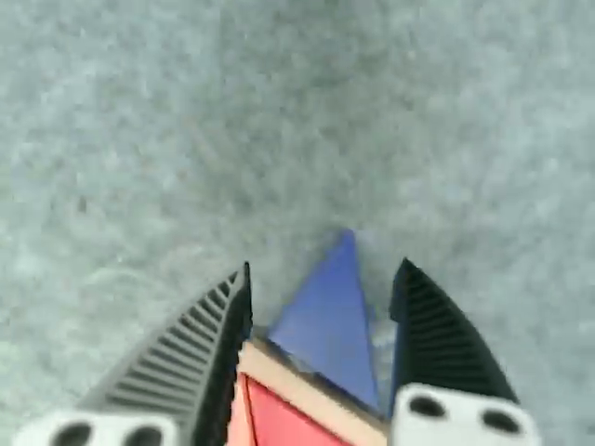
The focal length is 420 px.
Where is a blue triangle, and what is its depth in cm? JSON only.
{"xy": [321, 329], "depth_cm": 14.7}
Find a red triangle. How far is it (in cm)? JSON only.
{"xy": [280, 425], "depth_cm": 14.6}
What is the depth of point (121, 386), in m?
0.082
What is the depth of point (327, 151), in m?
0.139
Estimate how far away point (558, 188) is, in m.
0.136
